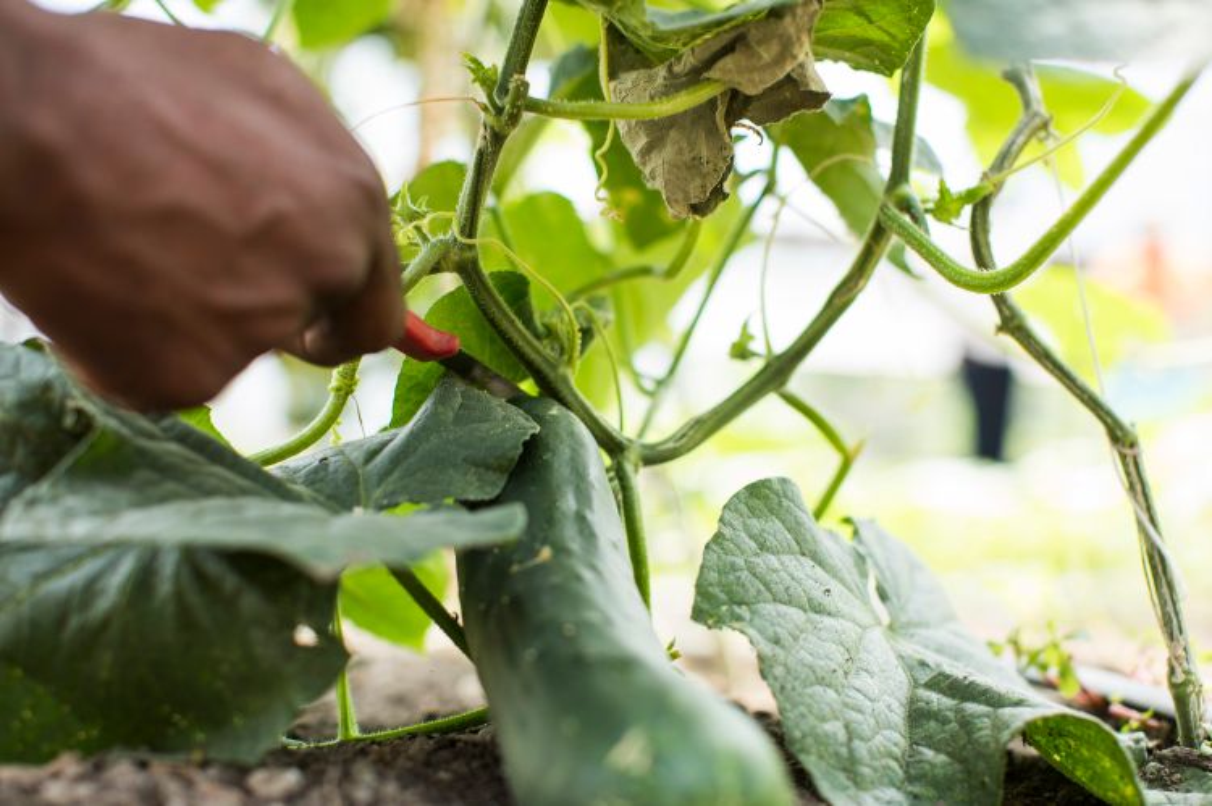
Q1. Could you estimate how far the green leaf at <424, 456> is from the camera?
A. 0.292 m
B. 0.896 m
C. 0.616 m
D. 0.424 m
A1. C

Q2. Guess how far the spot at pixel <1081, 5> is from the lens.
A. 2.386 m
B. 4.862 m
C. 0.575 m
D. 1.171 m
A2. C

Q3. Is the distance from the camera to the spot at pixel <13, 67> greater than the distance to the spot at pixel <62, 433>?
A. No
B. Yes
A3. A

